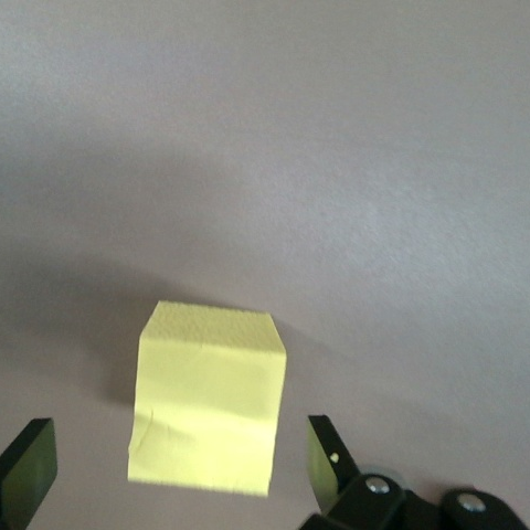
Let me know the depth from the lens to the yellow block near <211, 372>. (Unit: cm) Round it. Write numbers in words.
eighteen centimetres
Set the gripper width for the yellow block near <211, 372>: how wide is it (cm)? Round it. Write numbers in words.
six centimetres
